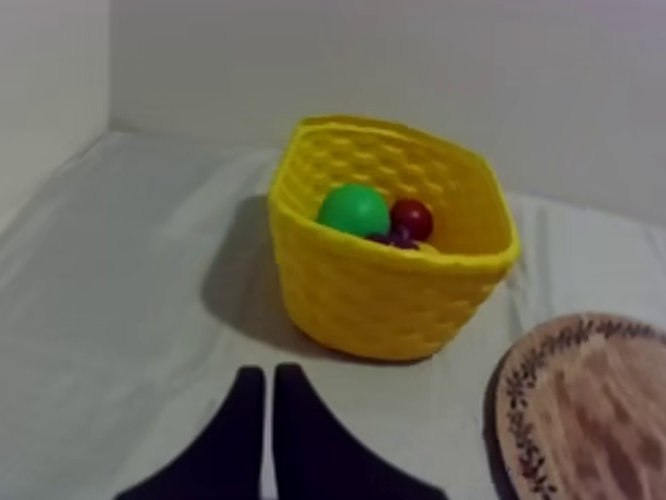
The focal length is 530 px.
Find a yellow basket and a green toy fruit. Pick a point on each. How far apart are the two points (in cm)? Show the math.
Yellow basket: at (379, 300), depth ≈ 35.9 cm
Green toy fruit: at (354, 206), depth ≈ 45.6 cm
Gap across the image ≈ 7.4 cm
Depth gap = 45.6 - 35.9 = 9.7 cm
Straight-line distance = sqrt(gap across the image^2 + depth gap^2) = sqrt(7.4^2 + 9.7^2) = 12.2 cm
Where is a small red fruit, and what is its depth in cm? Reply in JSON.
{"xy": [412, 217], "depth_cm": 51.1}
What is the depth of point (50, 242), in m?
0.516
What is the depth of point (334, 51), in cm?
63.4
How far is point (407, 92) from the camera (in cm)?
63.9
